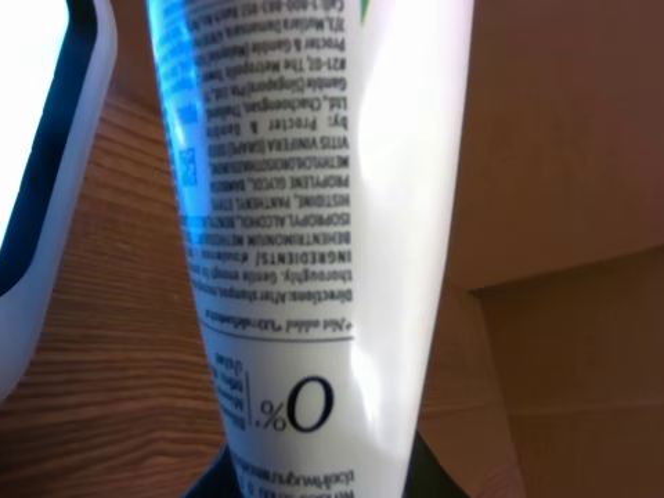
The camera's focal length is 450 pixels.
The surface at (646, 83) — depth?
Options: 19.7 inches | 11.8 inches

11.8 inches

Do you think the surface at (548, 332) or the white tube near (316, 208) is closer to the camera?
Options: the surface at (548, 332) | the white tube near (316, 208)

the white tube near (316, 208)

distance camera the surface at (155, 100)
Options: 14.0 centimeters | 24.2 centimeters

24.2 centimeters

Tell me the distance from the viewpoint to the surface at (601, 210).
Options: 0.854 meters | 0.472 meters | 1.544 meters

0.472 meters

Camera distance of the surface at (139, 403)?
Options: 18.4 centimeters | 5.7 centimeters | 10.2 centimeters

18.4 centimeters

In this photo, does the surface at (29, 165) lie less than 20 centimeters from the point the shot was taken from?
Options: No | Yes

Yes

